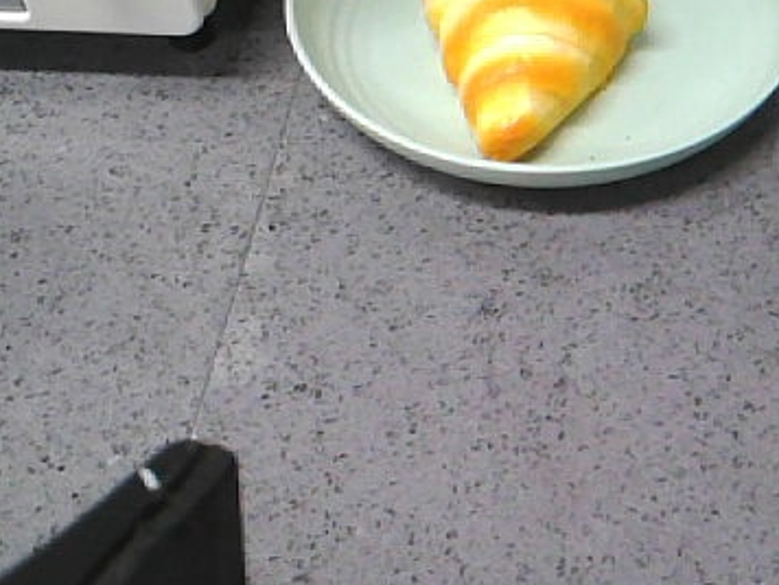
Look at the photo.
(1) Measure the sideways offset of the pale green plate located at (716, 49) from the jaws. (in m)
Solution: Right by 0.074m.
(2) How far forward of the tool tip is the bread, along the tool axis? (in m)
Solution: 0.281m.
(3) Would the pale green plate remain out ahead of the end effector after it moves 0.65m forward? Reply YES or NO.
Solution: NO.
(4) vertical gripper-frame offset to the bread? (in m)
Solution: Up by 0.007m.
